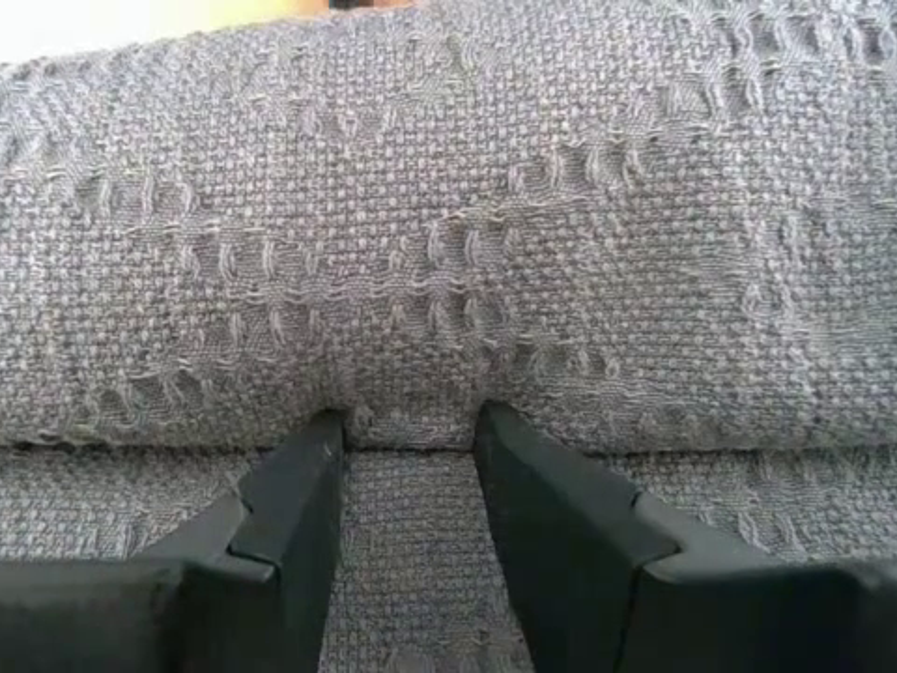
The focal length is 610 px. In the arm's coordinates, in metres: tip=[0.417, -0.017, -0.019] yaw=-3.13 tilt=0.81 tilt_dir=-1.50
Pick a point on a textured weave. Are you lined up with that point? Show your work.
Textured weave: pixel (576, 208)
Going straight down, the gripper lands at: (420, 447)
Offset right in the picture ≈ 0.027 m
Offset up in the picture ≈ 0.032 m
Picture right, in the arm's axes = (cos(yaw), sin(yaw)) = (cos(-3.13), sin(-3.13)) = (-1.000, -0.012)
Picture up, in the arm's axes = (-sin(yaw), cos(yaw)) = (0.012, -1.000)
Move = offset right × picture right + offset up × picture up = 0.027 × (-1.000, -0.012) + 0.032 × (0.012, -1.000) = (-0.027, -0.032) m
Goal = tip + move = (0.417, -0.017) + (-0.027, -0.032) = (0.390, -0.049) m
Distance to move = √((-0.027)² + (-0.032)²) = 0.042 m
Lined up (within 0.02 m)? 0.042 ≥ 0.02, so no
